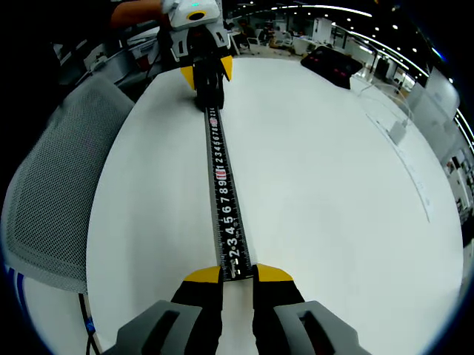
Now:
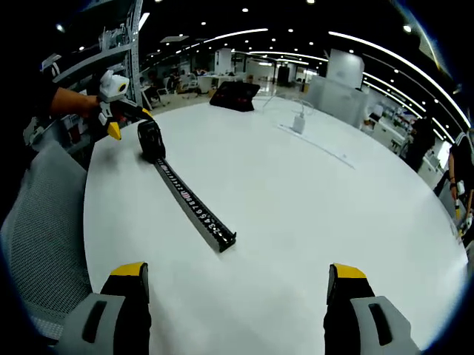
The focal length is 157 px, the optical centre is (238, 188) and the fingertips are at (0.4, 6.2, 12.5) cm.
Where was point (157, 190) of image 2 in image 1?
[195, 148]
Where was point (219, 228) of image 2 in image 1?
[240, 251]
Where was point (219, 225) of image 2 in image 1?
[242, 245]
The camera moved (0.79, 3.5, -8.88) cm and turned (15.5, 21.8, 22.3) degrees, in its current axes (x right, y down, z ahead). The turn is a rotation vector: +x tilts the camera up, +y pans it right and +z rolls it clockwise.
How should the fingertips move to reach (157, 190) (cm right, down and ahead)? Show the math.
Match in image 1: (195, 148)
Lens distortion: too large to triangulate
Estimated depth: about 24.8 cm
Right of the camera: about -14.1 cm
Down from the camera: about 0.3 cm
Offset = (right, down, depth) - fingertips = (-14.1, 0.3, 24.8) - (0.4, 6.2, 12.5) = (-14.5, -5.9, 12.3) cm
Is that point where the fingertips would close? no
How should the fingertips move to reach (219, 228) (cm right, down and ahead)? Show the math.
Match in image 1: (240, 251)
Lens distortion: small
Corrected for the turn = (240, 251) rotated by (-15.5, -21.8, -22.3) degrees = (214, 317)
Disparity in y = 317 - 228 = 89 px
Pixels from centre = 317 - 188 = 129 px
Depth = (focal length * move down - pixels from centre * move ahead) / disparity = (157 * 3.5 - 129 * (-8.88)) / 89 = (549.5 - (-1145.52)) / 89 = 1695.02 / 89 = 19.0 cm
Right of the camera = (x - centre x) * depth / focal length = (219 - 238) * 19.0 / 157 = -2.3 cm
Down from the camera = (y - centre y) * depth / focal length = (228 - 188) * 19.0 / 157 = 4.8 cm
Offset = (right, down, depth) - fingertips = (-2.3, 4.8, 19.0) - (0.4, 6.2, 12.5) = (-2.7, -1.4, 6.5) cm
Is that point where the fingertips would close? no
